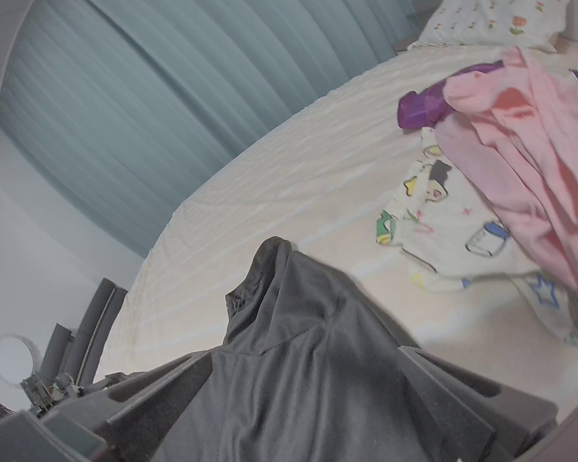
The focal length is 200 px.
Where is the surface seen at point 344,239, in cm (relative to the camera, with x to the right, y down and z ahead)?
(6.2, 0.9, 22.2)

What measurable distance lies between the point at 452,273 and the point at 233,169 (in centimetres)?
92.1

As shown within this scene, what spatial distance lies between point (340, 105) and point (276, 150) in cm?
25.2

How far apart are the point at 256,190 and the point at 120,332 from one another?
72.3 cm

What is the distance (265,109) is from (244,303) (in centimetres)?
128.6

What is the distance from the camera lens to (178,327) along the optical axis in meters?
0.320

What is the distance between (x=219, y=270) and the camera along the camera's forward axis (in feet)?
1.161

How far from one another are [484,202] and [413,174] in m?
0.076

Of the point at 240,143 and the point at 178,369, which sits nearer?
the point at 178,369

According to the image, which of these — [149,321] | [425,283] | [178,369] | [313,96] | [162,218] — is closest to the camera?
[178,369]

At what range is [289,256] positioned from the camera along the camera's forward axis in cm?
22.7

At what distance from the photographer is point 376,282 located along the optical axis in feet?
0.543

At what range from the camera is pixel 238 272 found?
31.1 centimetres

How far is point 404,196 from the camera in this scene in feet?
0.580

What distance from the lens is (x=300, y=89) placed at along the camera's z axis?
1.112 m

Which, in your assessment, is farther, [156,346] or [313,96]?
[313,96]

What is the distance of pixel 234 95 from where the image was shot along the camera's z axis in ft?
3.717

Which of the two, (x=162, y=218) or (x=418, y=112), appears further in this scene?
(x=162, y=218)

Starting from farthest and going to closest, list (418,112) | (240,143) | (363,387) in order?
(240,143)
(418,112)
(363,387)

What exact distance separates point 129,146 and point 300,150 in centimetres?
157.0

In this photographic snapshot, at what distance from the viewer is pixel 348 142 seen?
37.4 centimetres

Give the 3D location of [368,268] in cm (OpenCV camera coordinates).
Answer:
(7.4, 3.5, 18.0)

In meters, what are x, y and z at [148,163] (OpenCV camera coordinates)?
(-1.113, -0.555, 1.410)
